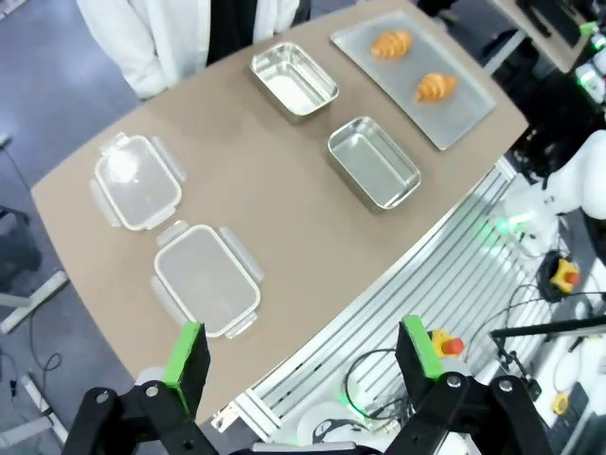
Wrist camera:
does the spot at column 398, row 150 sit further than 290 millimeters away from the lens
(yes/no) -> Yes
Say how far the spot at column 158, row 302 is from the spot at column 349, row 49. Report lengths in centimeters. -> 74.2 centimeters
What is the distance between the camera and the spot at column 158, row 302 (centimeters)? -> 57.2 centimeters
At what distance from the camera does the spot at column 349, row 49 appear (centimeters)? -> 79.6 centimeters
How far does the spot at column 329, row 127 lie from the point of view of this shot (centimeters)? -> 72.1 centimeters
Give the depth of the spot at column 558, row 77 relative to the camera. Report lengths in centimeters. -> 145.9 centimeters
